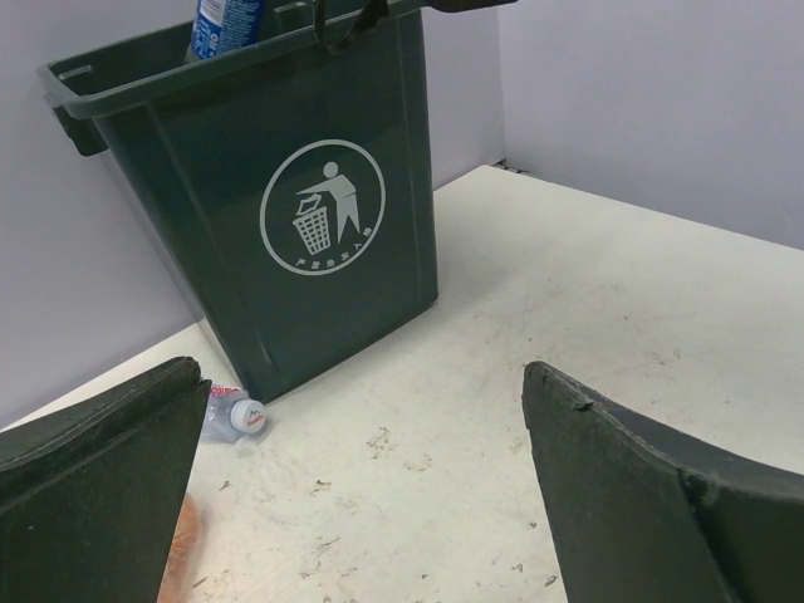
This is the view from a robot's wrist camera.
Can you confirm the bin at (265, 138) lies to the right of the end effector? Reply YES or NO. NO
